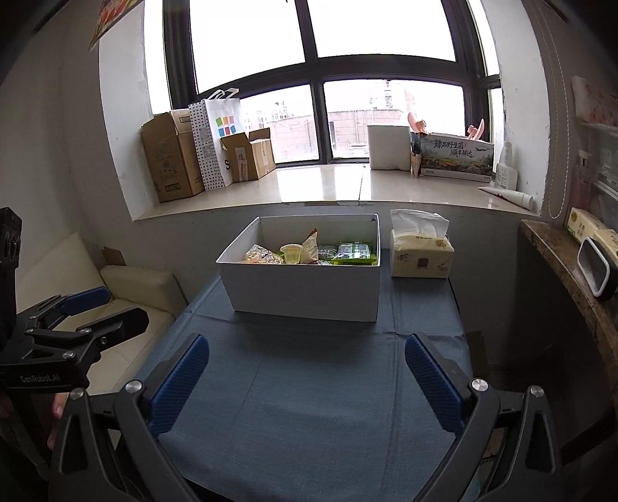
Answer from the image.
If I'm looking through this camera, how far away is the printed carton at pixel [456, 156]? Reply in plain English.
Maybe 65.0cm.
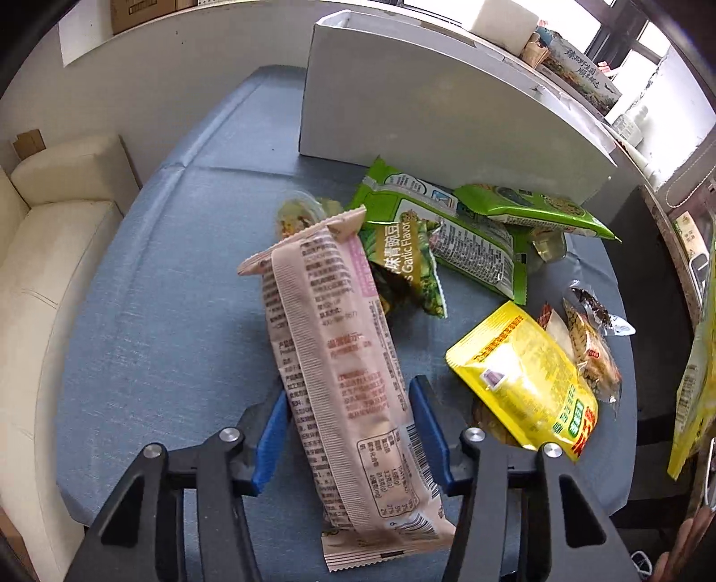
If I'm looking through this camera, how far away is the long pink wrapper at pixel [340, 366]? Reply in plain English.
Maybe 10.0cm.
